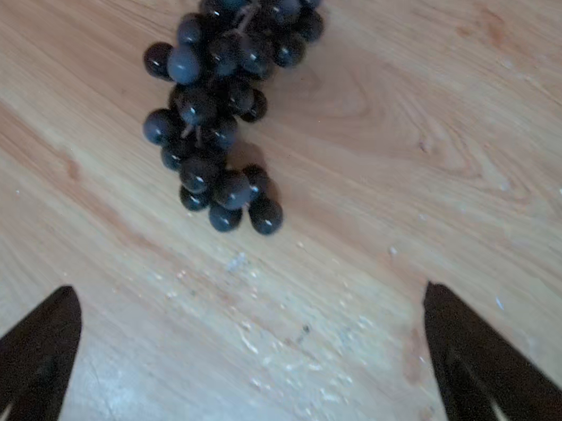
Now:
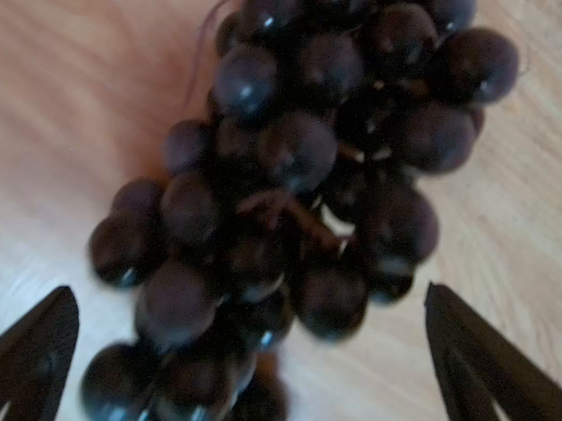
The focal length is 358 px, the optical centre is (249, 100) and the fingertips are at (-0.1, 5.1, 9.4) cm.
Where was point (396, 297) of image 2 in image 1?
[291, 49]
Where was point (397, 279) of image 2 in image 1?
[292, 41]
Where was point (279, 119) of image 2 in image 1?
out of view
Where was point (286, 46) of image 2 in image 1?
out of view
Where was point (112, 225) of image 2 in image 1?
[156, 49]
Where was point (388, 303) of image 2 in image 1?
[289, 56]
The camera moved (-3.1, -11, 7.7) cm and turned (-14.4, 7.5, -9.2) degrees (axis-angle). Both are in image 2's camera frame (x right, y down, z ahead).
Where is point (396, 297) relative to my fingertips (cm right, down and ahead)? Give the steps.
Match in image 1: (291, 49)
Lens distortion: small
Corrected for the turn = (291, 49) rotated by (14.4, -7.5, 9.2) degrees = (261, -43)
Disparity in y = -43 - 297 = -340 px
Pixels from centre = -43 - 100 = -143 px
Depth = (focal length * move down - pixels from centre * move ahead) / disparity = (358 * (-11) - (-143) * 7.7) / (-340) = (-3938 - (-1101.1)) / (-340) = -2836.9 / (-340) = 8.3 cm
Right of the camera: about 3.4 cm
Down from the camera: about 4.3 cm
From the fingertips = (right, down, depth) - fingertips = (3.4, 4.3, 8.3) - (-0.1, 5.1, 9.4) = (3.5, -0.8, -1.1) cm
Between the fingers? maybe
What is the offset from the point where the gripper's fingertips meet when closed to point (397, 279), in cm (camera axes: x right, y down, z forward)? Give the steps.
Match in image 1: (292, 41)
Lens distortion: small
Corrected for the turn = (292, 41) rotated by (14.4, -7.5, 9.2) degrees = (263, -52)
Disparity in y = -52 - 279 = -331 px
Pixels from centre = -52 - 100 = -152 px
Depth = (focal length * move down - pixels from centre * move ahead) / disparity = (358 * (-11) - (-152) * 7.7) / (-331) = (-3938 - (-1170.4)) / (-331) = -2767.6 / (-331) = 8.4 cm
Right of the camera: about 3.5 cm
Down from the camera: about 3.9 cm
From the fingertips = (right, down, depth) - fingertips = (3.5, 3.9, 8.4) - (-0.1, 5.1, 9.4) = (3.6, -1.2, -1.0) cm
Between the fingers? maybe
